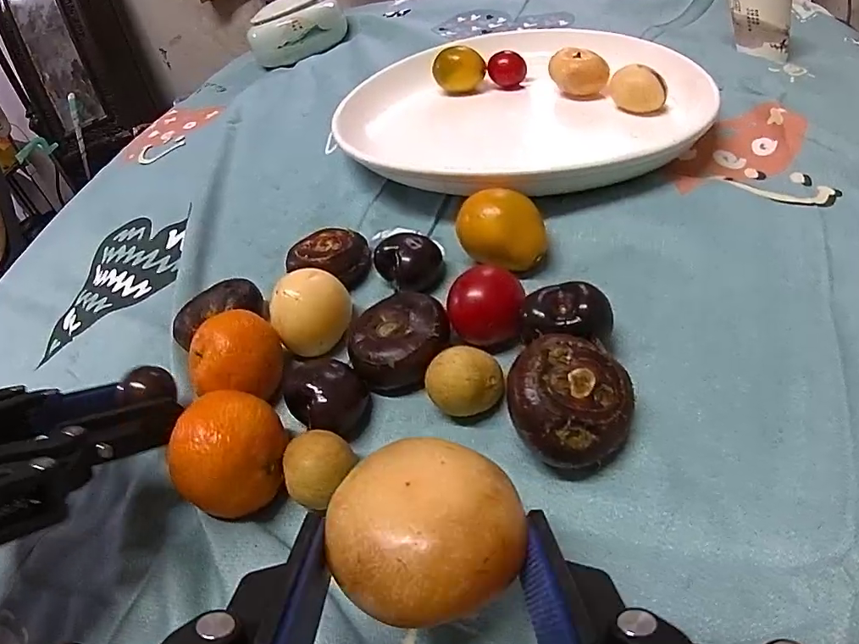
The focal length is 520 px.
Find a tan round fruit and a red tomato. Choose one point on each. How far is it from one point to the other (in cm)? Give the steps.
Tan round fruit: pixel (425, 531), depth ~ 9.9 cm
Red tomato: pixel (484, 302), depth ~ 19.4 cm
Offset in the image plane ~ 6.5 cm
Depth offset = 19.4 - 9.9 = 9.5 cm
Total distance = sqrt(offset in the image plane**2 + depth offset**2) = sqrt(6.5**2 + 9.5**2) = 11.5 cm
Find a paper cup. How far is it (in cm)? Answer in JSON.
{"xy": [758, 16], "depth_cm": 29.5}
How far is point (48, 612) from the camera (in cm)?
16.6
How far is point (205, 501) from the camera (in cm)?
17.1
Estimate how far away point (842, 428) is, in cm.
14.2
